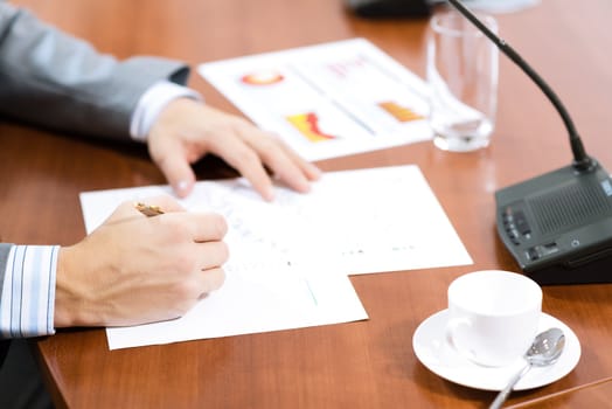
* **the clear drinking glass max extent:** 0.15 meters
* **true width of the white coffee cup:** 0.08 meters
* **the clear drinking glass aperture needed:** 0.07 meters
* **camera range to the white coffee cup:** 1.13 meters
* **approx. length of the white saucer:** 0.13 meters
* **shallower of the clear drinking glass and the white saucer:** The white saucer
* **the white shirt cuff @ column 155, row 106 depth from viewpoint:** 1.57 meters
